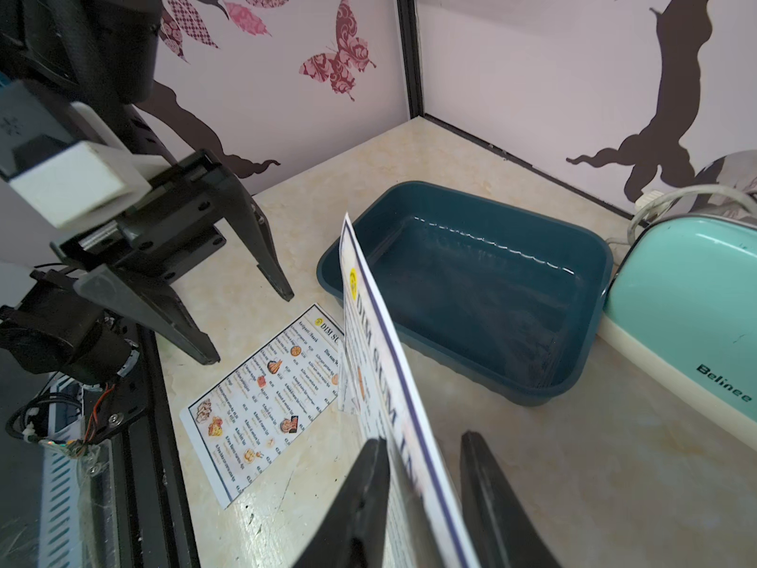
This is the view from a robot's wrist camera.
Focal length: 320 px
how far from the dark teal tray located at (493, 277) are the gripper tips right now
The Euclidean distance from the gripper fingertips to the dark teal tray is 16.4 in.
What's the camera's distance to the mint-green Belinee toaster?
The depth of the mint-green Belinee toaster is 10.4 in.
Left or right: which way must the jaws travel to line up with the mint-green Belinee toaster?
In the photo, the mint-green Belinee toaster is found to the right of the gripper.
